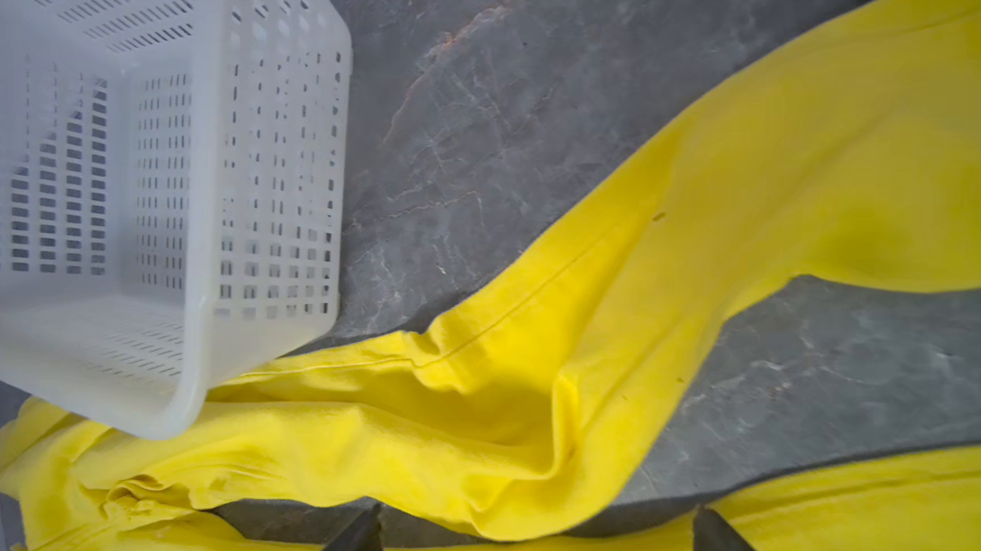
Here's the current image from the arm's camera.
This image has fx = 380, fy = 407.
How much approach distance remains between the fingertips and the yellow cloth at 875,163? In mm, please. Looks like 85 mm.
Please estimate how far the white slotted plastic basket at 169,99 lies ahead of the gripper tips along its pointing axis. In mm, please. 299 mm forward.
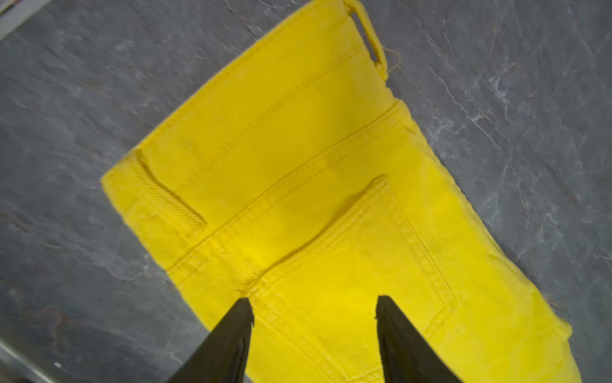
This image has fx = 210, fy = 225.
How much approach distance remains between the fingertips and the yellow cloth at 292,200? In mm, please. Looks like 66 mm.
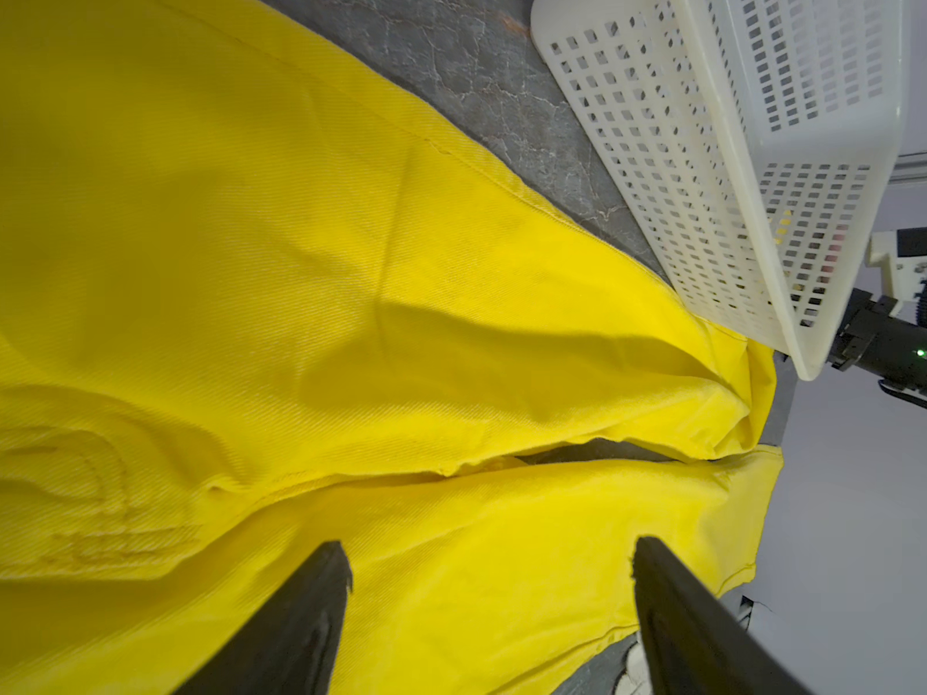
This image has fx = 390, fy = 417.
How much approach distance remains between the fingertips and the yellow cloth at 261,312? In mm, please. Looks like 69 mm.
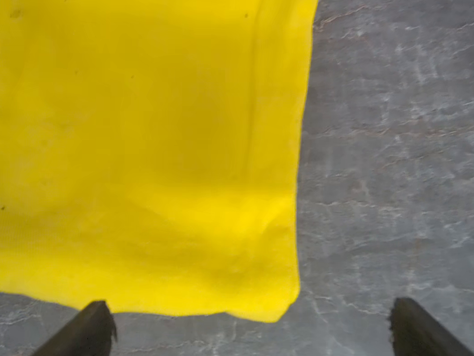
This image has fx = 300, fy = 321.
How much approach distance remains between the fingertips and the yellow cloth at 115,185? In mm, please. Looks like 109 mm.
